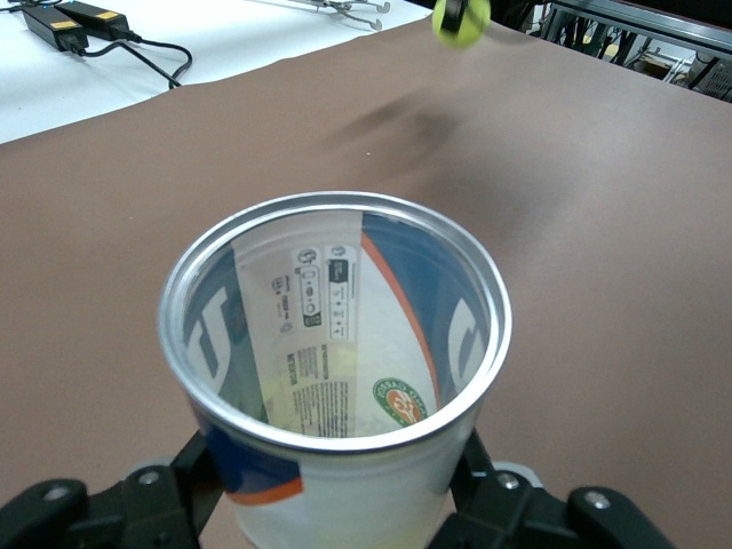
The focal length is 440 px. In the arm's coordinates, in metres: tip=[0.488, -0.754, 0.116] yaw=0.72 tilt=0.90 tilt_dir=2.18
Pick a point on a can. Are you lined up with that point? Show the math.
Can: at (334, 325)
Going straight down, the gripper lands at: (326, 539)
Gap right in the picture ≈ -0.006 m
Gap up in the picture ≈ 0.024 m
Picture right, in the arm's axes = (cos(yaw), sin(yaw)) = (cos(0.72), sin(0.72)) = (0.752, 0.659)
Picture up, in the arm's axes = (-sin(yaw), cos(yaw)) = (-0.659, 0.752)
Move = gap right × picture right + gap up × picture up = -0.006 × (0.752, 0.659) + 0.024 × (-0.659, 0.752) = (-0.020, 0.014) m
Target = tip + move = (0.488, -0.754) + (-0.020, 0.014) = (0.468, -0.740) m
Length of the move = √((-0.020)² + 0.014²) = 0.024 m
Lined up (within 0.02 m)? 0.024 ≥ 0.02, so no
